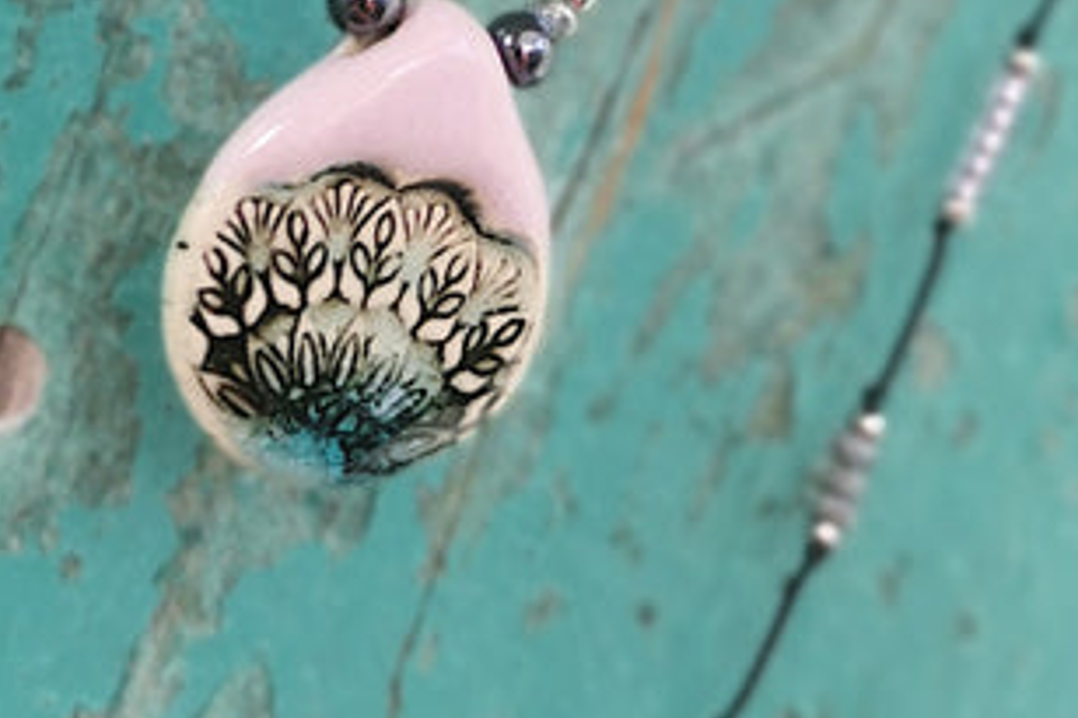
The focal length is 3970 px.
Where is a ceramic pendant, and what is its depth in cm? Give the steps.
Position in the image: (362, 257)
Edges: (267, 464), (474, 22)
Apparent size = √((474 − 267)² + (464 − 22)²) = 488 px
Physical size ≈ 3.0 cm
Depth = focal length × physical size / apparent size = 3970 × 3.0 / 488 = 24.4 cm
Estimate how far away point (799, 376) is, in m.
0.290
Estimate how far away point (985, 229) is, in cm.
29.7
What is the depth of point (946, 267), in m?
0.296
